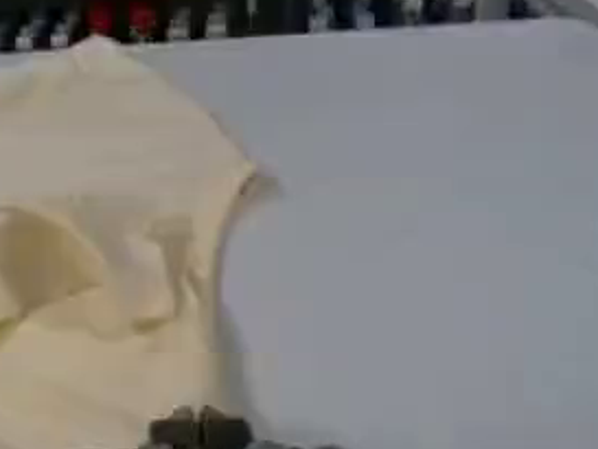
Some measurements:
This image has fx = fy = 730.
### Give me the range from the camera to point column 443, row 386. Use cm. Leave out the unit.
25.7

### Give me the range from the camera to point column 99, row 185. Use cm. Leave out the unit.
38.1

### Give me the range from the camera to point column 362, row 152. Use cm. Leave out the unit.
41.4

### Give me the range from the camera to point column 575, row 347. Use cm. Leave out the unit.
27.7

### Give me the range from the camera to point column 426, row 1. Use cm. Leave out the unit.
136.7

